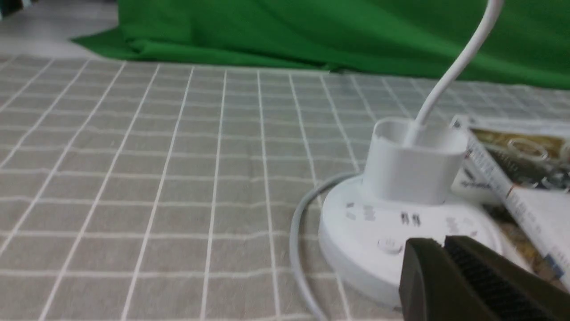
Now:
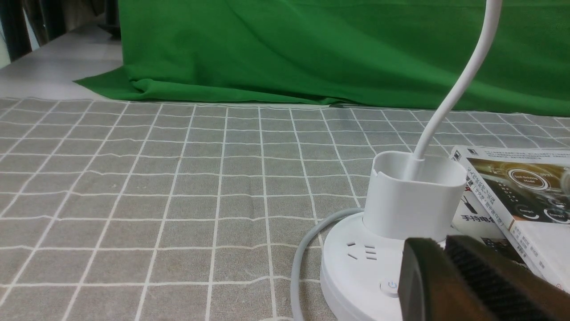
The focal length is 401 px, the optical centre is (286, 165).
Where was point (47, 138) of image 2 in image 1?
[43, 95]
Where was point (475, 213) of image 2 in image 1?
[474, 180]
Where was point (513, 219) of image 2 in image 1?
[511, 186]
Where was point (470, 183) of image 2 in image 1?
[469, 151]
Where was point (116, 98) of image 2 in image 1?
[112, 57]
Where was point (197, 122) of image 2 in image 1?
[195, 84]
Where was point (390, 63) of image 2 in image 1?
[393, 31]
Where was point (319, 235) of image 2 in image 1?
[319, 196]
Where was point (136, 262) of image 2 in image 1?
[136, 215]
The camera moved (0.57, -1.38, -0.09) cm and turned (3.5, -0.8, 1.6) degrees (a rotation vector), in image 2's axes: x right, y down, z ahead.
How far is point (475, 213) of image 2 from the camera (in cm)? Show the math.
Match in image 1: (474, 180)
Lens distortion: small
Without the rotation = (474, 180) rotated by (-3.5, 0.8, -1.6) degrees = (482, 199)
Shift in y = 199 − 213 = -14 px
Pixels from centre = 199 − 165 = 34 px
Depth = (focal length × move down − pixels from centre × move ahead) ÷ shift = (401 × (-1.38) − 34 × (-0.09)) ÷ (-14) = (-553.38 − (-3.06)) ÷ (-14) = -550.32 ÷ (-14) = 39.3 cm
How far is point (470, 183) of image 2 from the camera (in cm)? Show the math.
Match in image 1: (469, 151)
Lens distortion: small
Without the rotation = (469, 151) rotated by (-3.5, 0.8, -1.6) degrees = (476, 170)
Shift in y = 170 − 183 = -13 px
Pixels from centre = 170 − 165 = 5 px
Depth = (focal length × move down − pixels from centre × move ahead) ÷ shift = (401 × (-1.38) − 5 × (-0.09)) ÷ (-13) = (-553.38 − (-0.45)) ÷ (-13) = -552.93 ÷ (-13) = 42.5 cm
